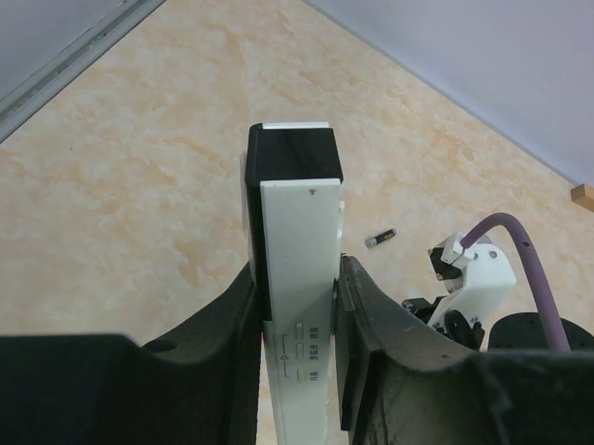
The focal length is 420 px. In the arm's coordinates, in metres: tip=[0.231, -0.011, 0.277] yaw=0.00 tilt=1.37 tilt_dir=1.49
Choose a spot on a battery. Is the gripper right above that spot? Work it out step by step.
Battery: at (388, 234)
Spot straight below the gripper: (192, 364)
Error right in the image ≈ 0.209 m
Error up in the image ≈ 0.158 m
Image right, in the arm's axes = (cos(yaw), sin(yaw)) = (cos(0.00), sin(0.00)) = (1.000, 0.000)
Image up, in the arm's axes = (-sin(yaw), cos(yaw)) = (0.000, 1.000)
Move = error right × image right + error up × image up = 0.209 × (1.000, 0.000) + 0.158 × (0.000, 1.000) = (0.209, 0.158) m
Goal = tip + move = (0.231, -0.011) + (0.209, 0.158) = (0.440, 0.147) m
Distance to move = √(0.209² + 0.158²) = 0.262 m
Lined up (within 0.02 m)? 0.262 ≥ 0.02, so no
